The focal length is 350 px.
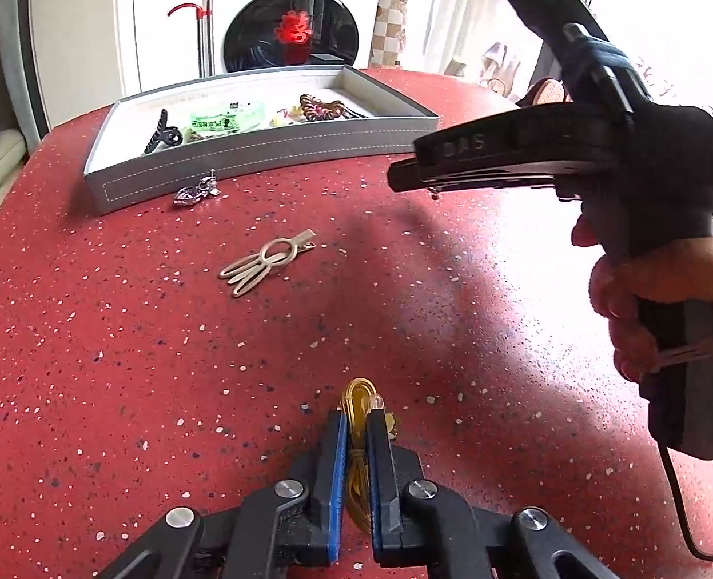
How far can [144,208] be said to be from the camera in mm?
215

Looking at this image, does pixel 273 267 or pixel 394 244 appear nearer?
pixel 273 267

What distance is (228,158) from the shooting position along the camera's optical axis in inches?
9.09

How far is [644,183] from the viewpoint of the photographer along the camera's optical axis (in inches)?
3.05

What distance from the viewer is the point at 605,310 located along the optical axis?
122 millimetres

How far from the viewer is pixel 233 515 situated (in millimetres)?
64

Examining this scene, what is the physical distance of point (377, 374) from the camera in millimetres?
151

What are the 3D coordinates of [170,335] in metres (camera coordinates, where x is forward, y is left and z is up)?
(0.151, 0.089, -0.020)

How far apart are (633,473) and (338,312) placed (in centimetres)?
18.2

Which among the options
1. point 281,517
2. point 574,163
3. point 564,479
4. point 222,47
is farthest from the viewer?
point 222,47

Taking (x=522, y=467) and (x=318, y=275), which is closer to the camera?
(x=522, y=467)

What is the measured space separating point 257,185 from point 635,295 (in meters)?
0.235

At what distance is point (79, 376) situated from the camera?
12.9cm

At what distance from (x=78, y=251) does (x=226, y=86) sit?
0.924ft

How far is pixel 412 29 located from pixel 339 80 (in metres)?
1.242

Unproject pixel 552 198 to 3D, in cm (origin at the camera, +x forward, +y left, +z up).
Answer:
(29.5, -18.7, 9.3)

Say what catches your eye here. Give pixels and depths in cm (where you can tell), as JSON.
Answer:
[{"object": "yellow coiled hair tie", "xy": [358, 396]}, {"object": "grey tray", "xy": [263, 153], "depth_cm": 24.2}, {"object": "silver clip", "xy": [197, 191], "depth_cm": 22.2}, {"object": "beige hairpin", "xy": [266, 262], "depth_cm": 18.1}]

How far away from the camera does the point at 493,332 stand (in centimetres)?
17.5
